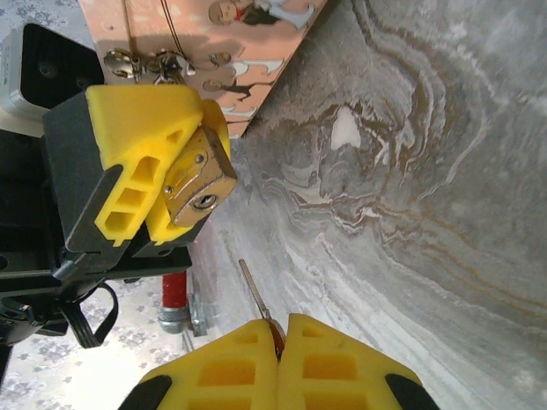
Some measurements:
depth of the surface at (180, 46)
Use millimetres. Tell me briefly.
Around 133mm.

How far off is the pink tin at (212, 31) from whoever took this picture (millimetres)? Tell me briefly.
I'd say 128mm.

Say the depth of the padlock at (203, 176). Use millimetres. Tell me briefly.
Estimated at 120mm.

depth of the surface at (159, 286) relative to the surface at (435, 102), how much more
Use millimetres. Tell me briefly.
I'd say 574mm.

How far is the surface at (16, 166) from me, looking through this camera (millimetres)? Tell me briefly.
About 140mm.

